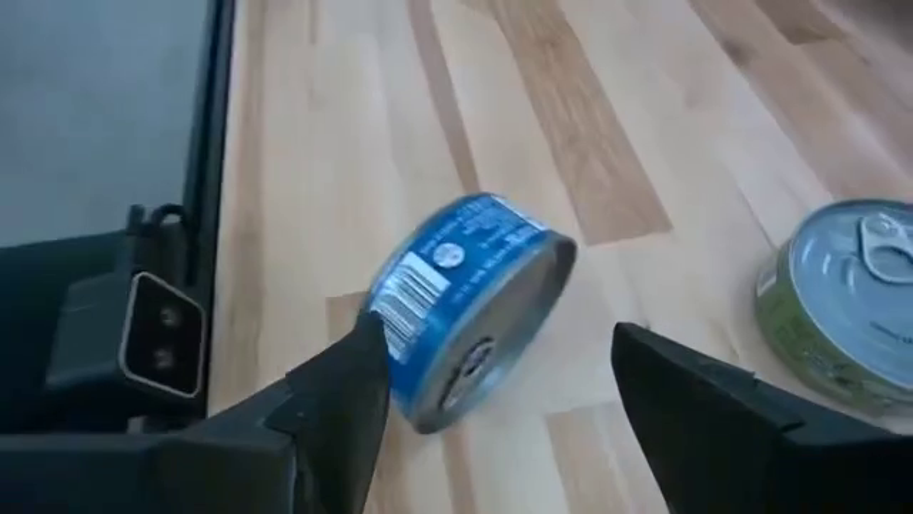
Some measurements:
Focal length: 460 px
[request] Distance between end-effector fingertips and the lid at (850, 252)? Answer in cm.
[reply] 17.0 cm
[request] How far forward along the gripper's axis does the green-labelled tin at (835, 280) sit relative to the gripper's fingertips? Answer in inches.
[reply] 2.9 in
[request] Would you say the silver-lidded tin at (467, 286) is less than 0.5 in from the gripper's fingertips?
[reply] No
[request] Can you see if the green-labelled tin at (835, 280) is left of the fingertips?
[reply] No
